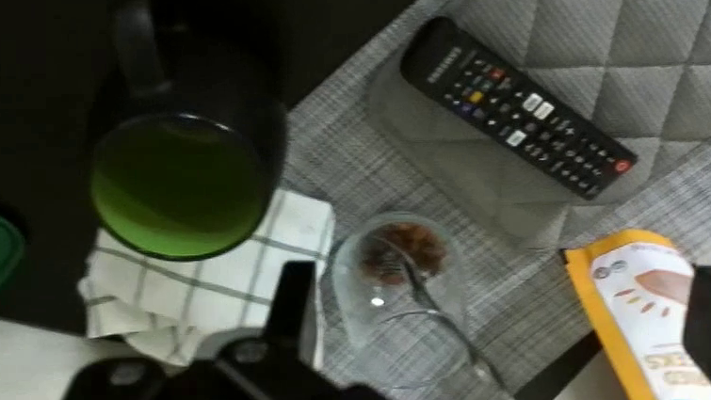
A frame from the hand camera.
Planning a pinch grasp on the black mug at [188, 116]: how wide is it? Approximately 9.4 centimeters
how wide the black remote control at [452, 67] is? Approximately 4.0 centimeters
Can you measure the black mug at [188, 116] to the woven grey placemat at [527, 321]? Approximately 36.9 centimeters
Hey, which is nearer the camera, the woven grey placemat at [527, 321] or the black remote control at [452, 67]? The black remote control
Where along the depth axis is the black mug at [188, 116], counting from the camera? Approximately 30.6 centimeters
